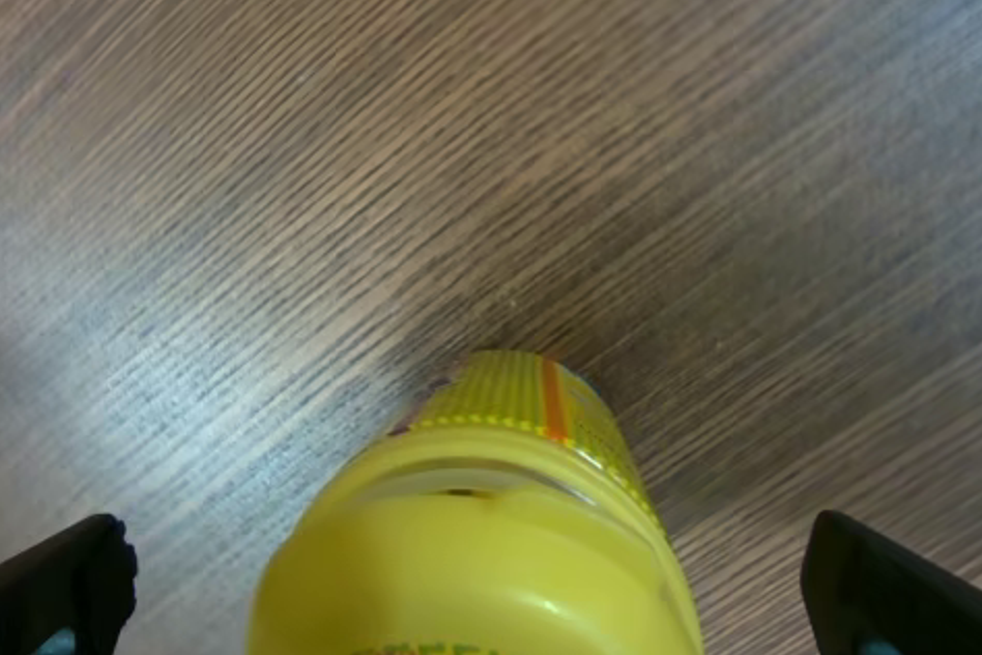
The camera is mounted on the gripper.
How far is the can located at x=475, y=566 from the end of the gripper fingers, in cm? approx. 2.6 centimetres
